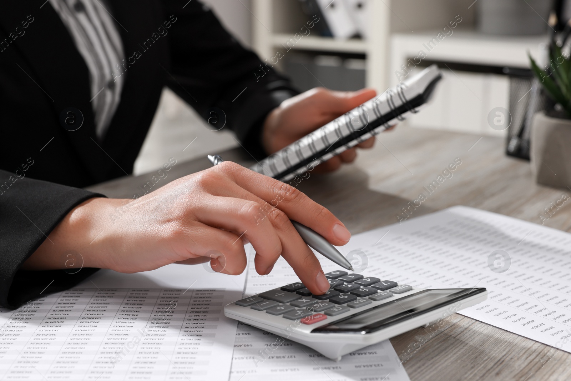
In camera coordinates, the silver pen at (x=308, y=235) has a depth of 0.520 metres.
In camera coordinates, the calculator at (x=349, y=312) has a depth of 0.471 metres.
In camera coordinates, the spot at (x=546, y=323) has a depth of 0.490 metres.
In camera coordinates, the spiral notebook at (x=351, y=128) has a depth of 0.681 metres.
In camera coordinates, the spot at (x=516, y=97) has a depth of 0.835 metres.
